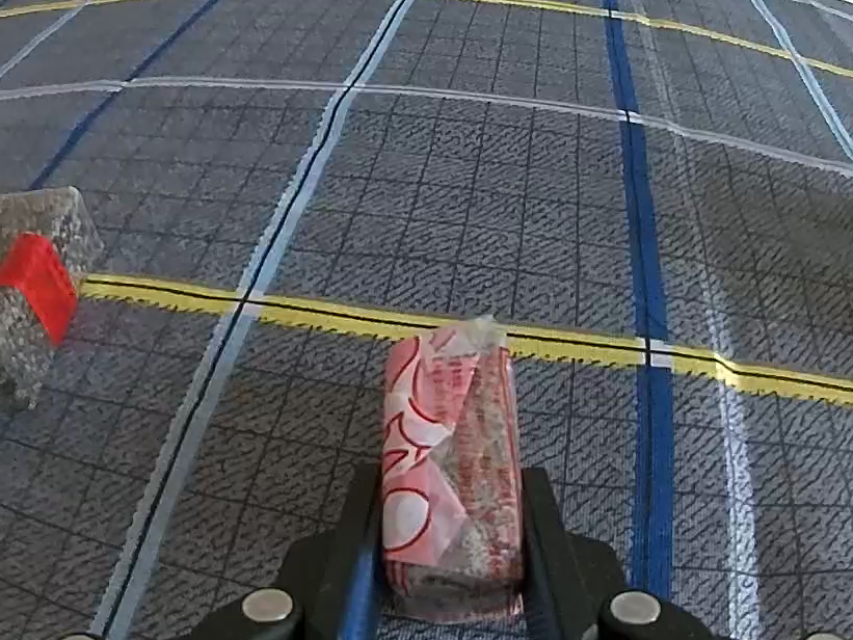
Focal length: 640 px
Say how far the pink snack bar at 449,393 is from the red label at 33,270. about 11.1 cm
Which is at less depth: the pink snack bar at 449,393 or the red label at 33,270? the pink snack bar
